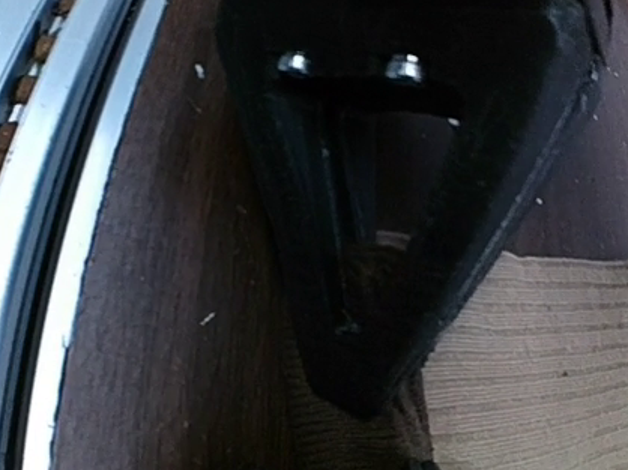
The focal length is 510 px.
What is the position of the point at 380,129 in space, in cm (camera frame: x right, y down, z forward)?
(1.9, -2.9, 13.9)

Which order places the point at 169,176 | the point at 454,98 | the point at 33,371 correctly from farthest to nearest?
the point at 169,176 → the point at 33,371 → the point at 454,98

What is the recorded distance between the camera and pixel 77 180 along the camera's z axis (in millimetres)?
108

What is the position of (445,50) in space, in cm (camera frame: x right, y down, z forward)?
(1.8, -2.6, 6.7)

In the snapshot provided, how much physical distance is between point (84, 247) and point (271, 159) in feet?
0.150

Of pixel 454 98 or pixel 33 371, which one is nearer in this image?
pixel 454 98

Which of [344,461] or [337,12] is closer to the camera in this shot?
[337,12]

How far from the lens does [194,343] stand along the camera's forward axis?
10.4cm

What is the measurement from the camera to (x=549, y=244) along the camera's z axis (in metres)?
0.150

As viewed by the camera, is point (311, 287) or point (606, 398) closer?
point (311, 287)

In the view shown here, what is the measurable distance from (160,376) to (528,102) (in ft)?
0.276

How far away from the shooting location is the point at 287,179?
3.61 inches

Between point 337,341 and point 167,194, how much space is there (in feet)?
0.165

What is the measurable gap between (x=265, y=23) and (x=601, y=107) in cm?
17.2

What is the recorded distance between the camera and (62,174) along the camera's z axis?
0.354 ft

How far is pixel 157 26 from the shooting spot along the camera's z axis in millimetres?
126

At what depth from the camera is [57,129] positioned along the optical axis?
107mm

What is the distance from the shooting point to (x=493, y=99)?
0.065 meters

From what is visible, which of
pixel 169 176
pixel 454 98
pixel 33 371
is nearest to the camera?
pixel 454 98

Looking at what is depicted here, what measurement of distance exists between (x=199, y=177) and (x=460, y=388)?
8.0 centimetres

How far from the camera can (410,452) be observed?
100mm

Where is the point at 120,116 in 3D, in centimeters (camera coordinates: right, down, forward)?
(-4.7, -2.8, 11.5)
